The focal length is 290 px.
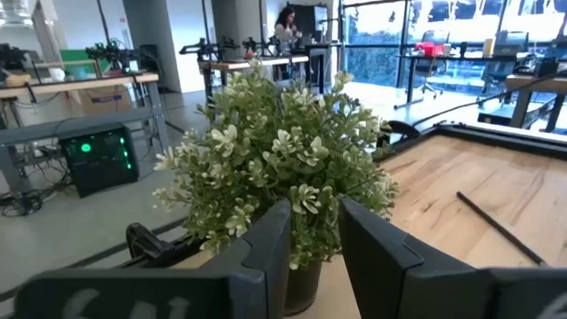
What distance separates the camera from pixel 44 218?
202.3cm

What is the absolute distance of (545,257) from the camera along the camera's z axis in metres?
0.33

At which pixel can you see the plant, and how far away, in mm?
(283,168), 188 mm

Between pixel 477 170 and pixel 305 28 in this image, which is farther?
pixel 305 28

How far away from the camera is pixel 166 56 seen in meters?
5.30

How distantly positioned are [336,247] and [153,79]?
8.811 ft

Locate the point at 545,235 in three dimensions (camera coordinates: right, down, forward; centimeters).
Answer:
(33.2, 9.3, 36.5)

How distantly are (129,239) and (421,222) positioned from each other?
1.282 ft

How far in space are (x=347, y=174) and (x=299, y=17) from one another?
4253 millimetres

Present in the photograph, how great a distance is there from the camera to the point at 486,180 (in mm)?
506

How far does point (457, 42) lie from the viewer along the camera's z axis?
3803 millimetres

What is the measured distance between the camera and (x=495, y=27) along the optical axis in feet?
11.74

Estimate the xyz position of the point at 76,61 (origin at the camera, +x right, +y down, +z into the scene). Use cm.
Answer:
(-189.1, -91.2, 256.2)

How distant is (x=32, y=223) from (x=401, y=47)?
15.112 ft

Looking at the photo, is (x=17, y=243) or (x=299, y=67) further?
(x=299, y=67)

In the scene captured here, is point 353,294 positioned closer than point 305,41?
Yes

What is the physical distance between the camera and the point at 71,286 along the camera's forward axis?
0.118ft

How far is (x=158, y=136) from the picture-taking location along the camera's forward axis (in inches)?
109.98
